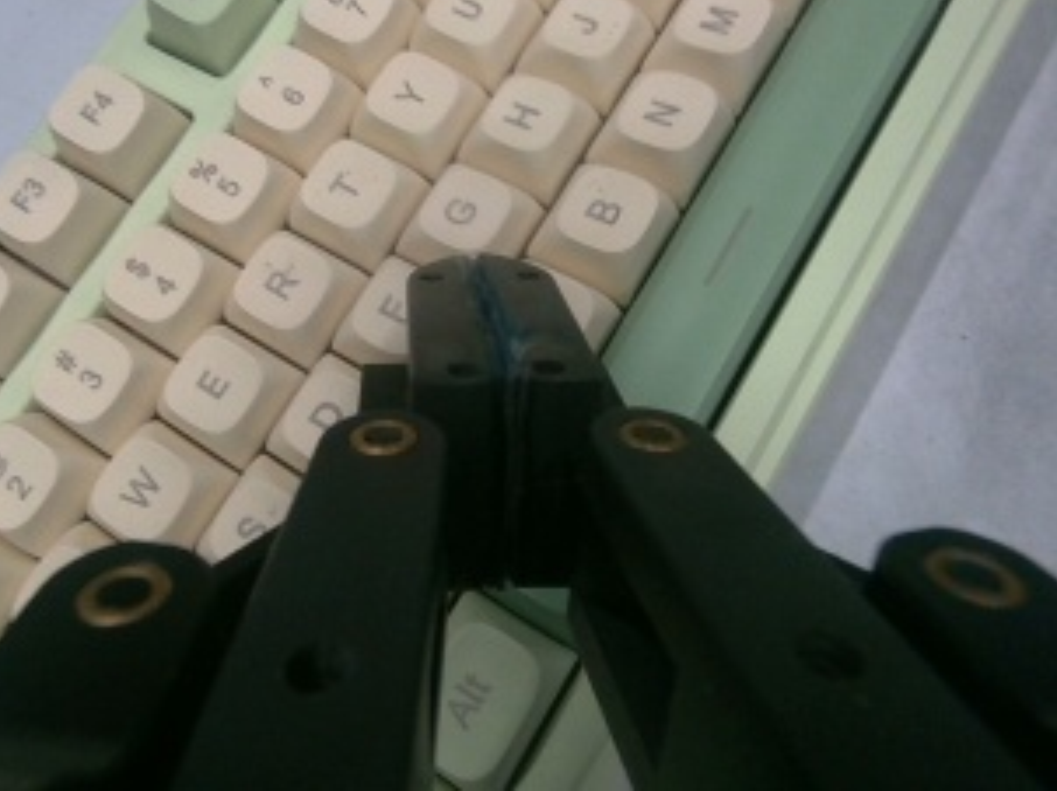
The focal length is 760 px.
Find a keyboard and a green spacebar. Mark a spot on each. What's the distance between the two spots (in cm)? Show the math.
Keyboard: at (659, 120), depth: about 11.6 cm
Green spacebar: at (687, 330), depth: about 10.7 cm
Offset in the image plane: about 3.3 cm
Depth offset = 11.6 - 10.7 = 0.9 cm
Straight-line distance = sqrt(offset in the image plane^2 + depth offset^2) = sqrt(3.3^2 + 0.9^2) = 3.4 cm
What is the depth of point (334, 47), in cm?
12.9
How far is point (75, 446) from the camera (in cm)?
11.8
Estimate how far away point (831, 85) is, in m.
0.115
